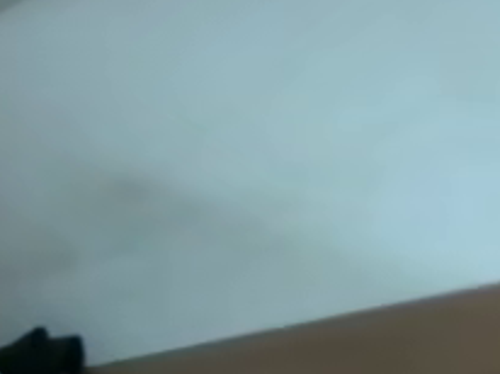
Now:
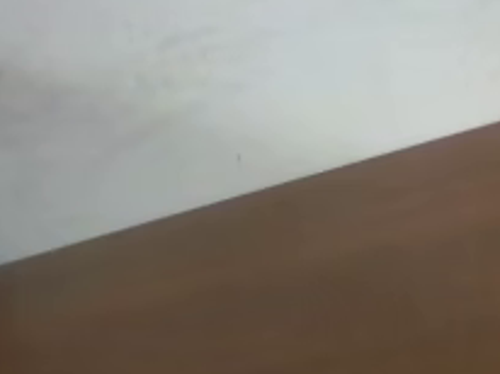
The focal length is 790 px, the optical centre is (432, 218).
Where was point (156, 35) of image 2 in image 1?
[293, 159]
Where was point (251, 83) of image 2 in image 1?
[376, 209]
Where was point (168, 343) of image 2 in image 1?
out of view
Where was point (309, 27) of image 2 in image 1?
[435, 161]
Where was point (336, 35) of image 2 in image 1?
[460, 169]
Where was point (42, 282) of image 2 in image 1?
out of view
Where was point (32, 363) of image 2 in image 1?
out of view
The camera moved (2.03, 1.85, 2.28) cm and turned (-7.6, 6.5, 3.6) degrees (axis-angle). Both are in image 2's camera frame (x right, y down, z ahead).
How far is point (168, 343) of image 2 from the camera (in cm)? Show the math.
Match in image 1: out of view, so can't triangulate
Depth ≈ 52.5 cm
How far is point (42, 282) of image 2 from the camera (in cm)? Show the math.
Match in image 1: out of view, so can't triangulate
Depth ≈ 70.3 cm
